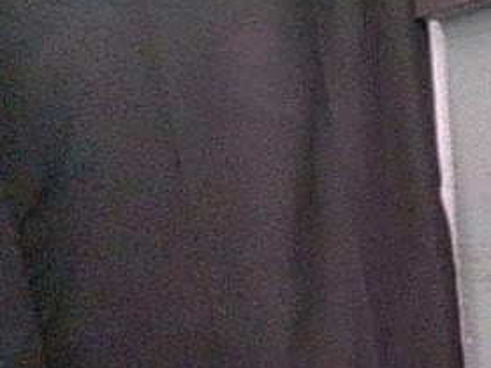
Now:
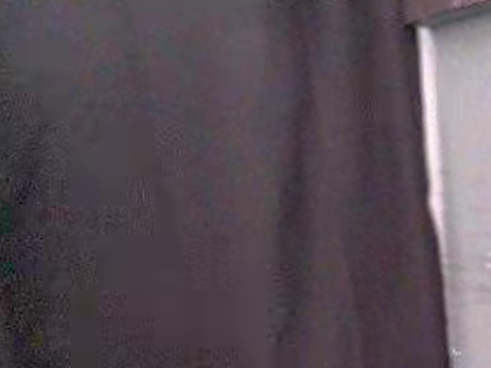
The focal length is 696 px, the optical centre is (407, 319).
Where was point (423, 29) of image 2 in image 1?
[433, 23]
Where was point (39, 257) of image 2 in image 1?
[62, 250]
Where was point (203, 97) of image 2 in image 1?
[218, 92]
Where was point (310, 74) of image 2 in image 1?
[322, 69]
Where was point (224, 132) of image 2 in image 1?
[239, 127]
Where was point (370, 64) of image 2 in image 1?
[381, 58]
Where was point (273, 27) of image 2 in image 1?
[286, 23]
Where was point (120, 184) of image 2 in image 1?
[139, 177]
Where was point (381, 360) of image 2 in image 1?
[393, 348]
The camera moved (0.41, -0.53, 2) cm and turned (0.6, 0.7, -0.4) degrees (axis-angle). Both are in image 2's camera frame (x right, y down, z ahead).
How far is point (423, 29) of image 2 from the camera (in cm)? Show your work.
In image 1: (433, 23)
Lens distortion: small
With the camera's turn undone = (433, 23) rotated by (-0.6, -0.7, 0.4) degrees = (426, 32)
Shift in x = 426 - 423 = 3 px, too small to triangulate
Estimated depth: about 83.8 cm
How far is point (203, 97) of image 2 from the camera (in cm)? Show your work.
In image 1: (218, 92)
Lens distortion: small
With the camera's turn undone = (218, 92) rotated by (-0.6, -0.7, 0.4) degrees = (211, 98)
Shift in x = 211 - 203 = 8 px, too small to triangulate
Estimated depth: about 78.0 cm
